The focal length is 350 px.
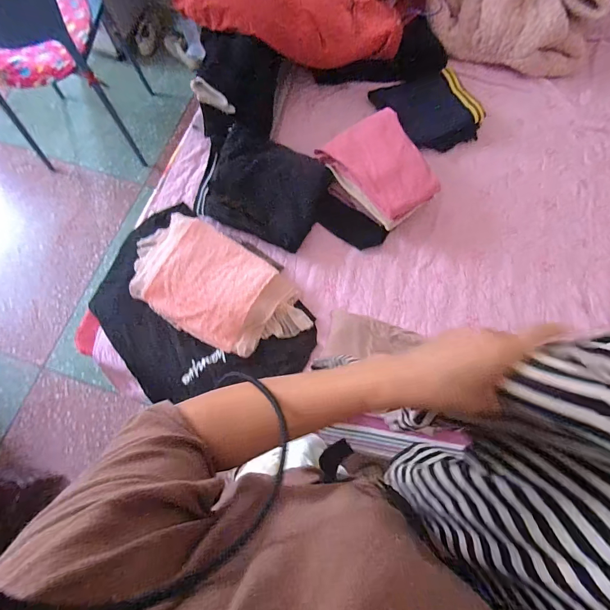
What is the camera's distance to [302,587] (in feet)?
0.566

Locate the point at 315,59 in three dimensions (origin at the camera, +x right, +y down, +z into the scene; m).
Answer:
(0.033, -0.734, 1.052)

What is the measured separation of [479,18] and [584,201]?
664 millimetres

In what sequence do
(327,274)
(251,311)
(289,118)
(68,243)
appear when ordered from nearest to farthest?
(251,311)
(327,274)
(289,118)
(68,243)

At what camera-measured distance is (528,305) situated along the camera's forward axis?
3.032 feet

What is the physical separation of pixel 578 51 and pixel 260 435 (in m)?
1.588

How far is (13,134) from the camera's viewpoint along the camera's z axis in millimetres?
1685

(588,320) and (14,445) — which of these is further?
(14,445)

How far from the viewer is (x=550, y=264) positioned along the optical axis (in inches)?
37.95

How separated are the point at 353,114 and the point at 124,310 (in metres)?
0.933

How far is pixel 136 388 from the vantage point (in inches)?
36.43

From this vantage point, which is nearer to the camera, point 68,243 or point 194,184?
point 194,184

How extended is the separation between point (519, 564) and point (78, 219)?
1.744 metres

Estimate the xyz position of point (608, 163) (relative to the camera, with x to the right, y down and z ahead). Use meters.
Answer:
(0.919, -0.429, 1.066)

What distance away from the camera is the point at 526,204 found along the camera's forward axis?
39.85 inches

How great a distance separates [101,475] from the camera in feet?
0.727

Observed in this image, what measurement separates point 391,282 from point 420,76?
71.3 centimetres

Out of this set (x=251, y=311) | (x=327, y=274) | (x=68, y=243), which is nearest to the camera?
(x=251, y=311)

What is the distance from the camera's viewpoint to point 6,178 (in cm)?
152.6

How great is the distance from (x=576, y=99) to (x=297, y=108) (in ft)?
2.992

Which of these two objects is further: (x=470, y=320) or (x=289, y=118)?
(x=289, y=118)

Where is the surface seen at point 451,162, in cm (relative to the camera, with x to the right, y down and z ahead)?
(44.2, -42.9, 106.1)

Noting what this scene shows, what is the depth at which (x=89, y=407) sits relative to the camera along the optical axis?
125.1 cm
